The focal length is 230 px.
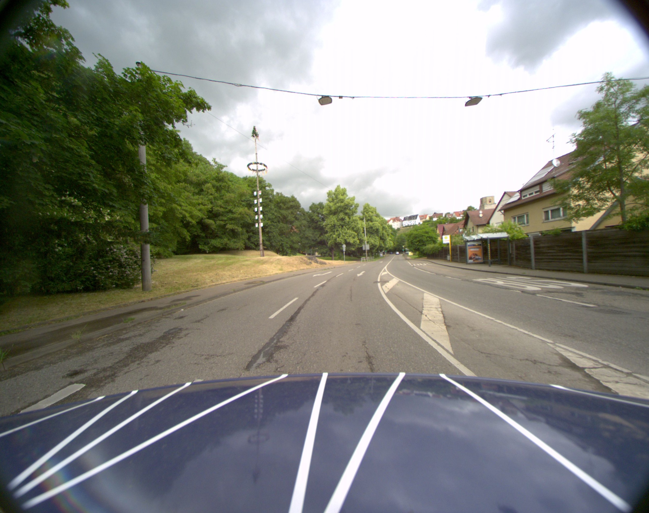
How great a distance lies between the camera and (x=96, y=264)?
32.8 feet

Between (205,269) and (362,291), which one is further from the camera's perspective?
(205,269)

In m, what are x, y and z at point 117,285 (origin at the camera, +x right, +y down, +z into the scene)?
(-9.05, 1.13, 9.90)

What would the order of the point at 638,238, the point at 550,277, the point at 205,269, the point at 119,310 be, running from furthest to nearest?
the point at 205,269
the point at 550,277
the point at 638,238
the point at 119,310

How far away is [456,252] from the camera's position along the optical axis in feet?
91.0

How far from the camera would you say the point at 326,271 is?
79.4ft

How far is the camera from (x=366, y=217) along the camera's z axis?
60547 millimetres

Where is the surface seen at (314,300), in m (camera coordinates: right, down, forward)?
(-0.42, 1.61, 8.81)

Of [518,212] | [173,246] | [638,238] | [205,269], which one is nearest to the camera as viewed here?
[638,238]

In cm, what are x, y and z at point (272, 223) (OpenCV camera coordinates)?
(-1121, -741, 4789)

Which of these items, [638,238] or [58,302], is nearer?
[58,302]

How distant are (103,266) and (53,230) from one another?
4.19 metres

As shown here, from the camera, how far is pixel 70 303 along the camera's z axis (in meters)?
8.10

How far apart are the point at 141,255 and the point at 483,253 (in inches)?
1023

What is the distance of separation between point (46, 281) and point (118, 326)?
263 centimetres

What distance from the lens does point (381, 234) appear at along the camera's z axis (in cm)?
6106

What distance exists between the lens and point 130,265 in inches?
411

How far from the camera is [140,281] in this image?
31.9ft

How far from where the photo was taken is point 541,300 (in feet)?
25.3

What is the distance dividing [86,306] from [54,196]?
4.44 m

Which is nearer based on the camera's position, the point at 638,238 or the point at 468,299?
the point at 468,299

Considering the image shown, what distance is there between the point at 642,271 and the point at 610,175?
4.25m

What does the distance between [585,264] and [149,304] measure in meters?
19.3
